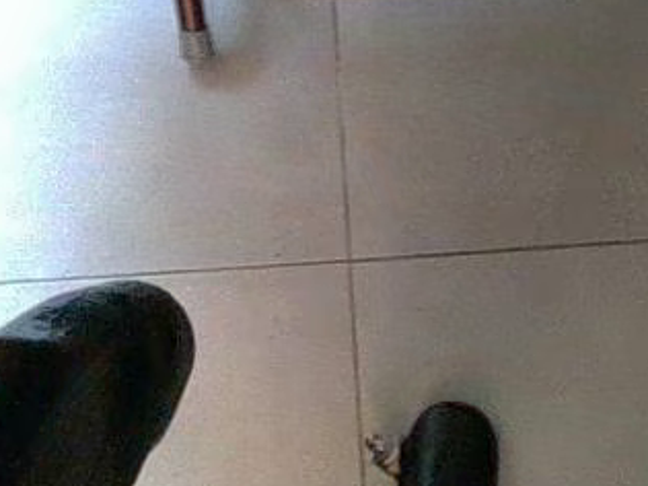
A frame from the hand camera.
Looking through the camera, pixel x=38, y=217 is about 69.9 cm away.
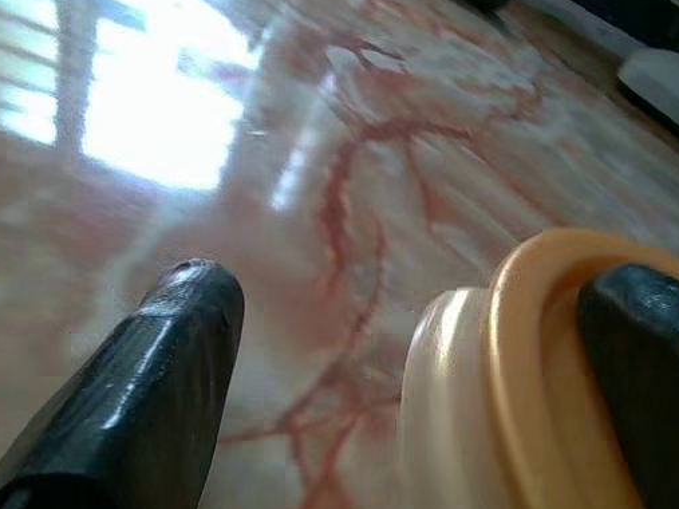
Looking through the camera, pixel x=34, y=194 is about 14.5 cm away.
